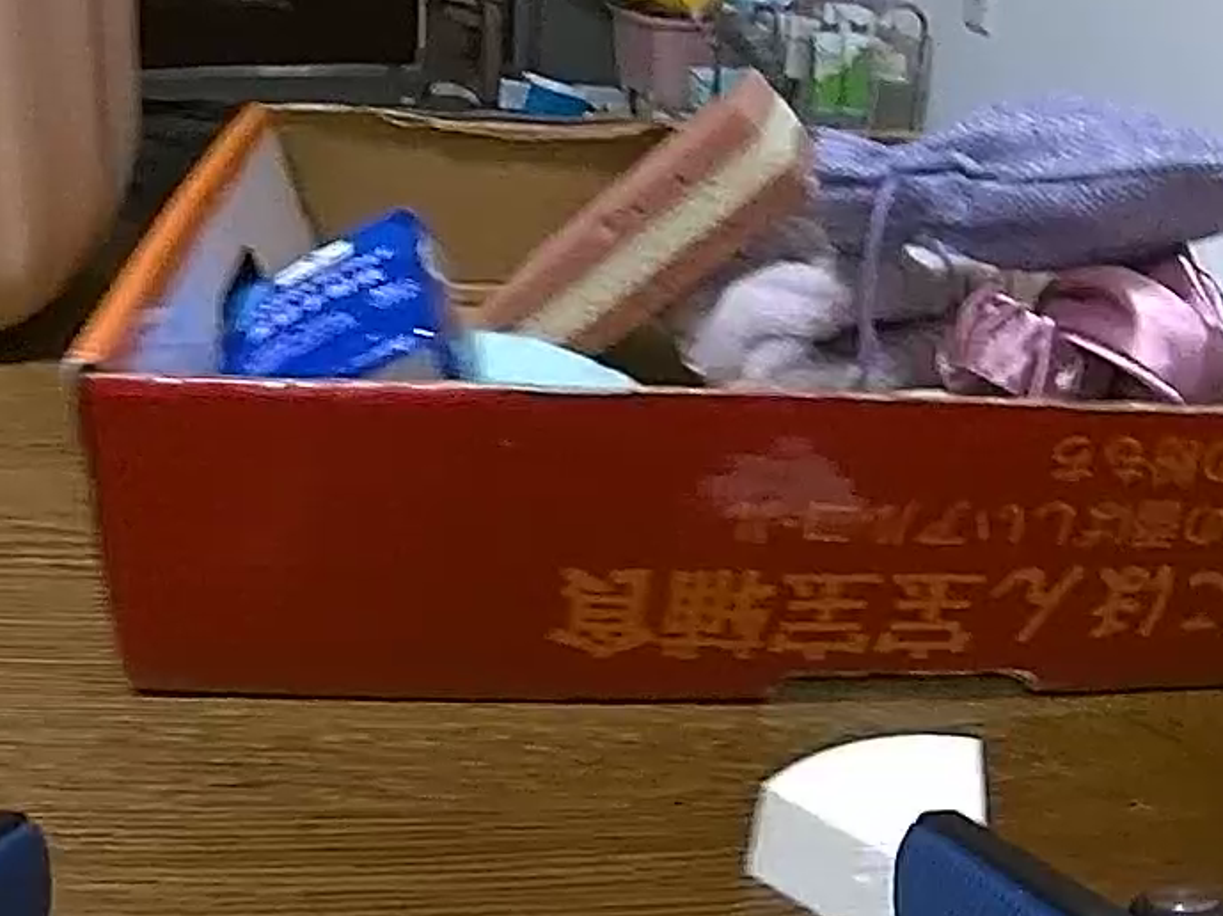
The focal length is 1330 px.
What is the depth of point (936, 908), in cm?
12.5
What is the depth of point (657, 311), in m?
0.370
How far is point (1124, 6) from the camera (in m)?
1.303
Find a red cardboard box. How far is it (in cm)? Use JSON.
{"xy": [804, 556], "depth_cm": 24.5}
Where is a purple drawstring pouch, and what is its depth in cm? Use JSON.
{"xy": [1053, 183], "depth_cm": 29.2}
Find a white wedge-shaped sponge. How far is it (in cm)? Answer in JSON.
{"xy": [858, 810], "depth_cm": 20.7}
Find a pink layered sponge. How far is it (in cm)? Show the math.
Position in the image: (662, 219)
Edges: (607, 188), (696, 292)
Apparent size = √((696 - 607)² + (292 - 188)²) = 137 px
Real size ≈ 3.8 cm
Depth = focal length · real size / apparent size = 1330 · 3.8 / 137 = 36.9 cm
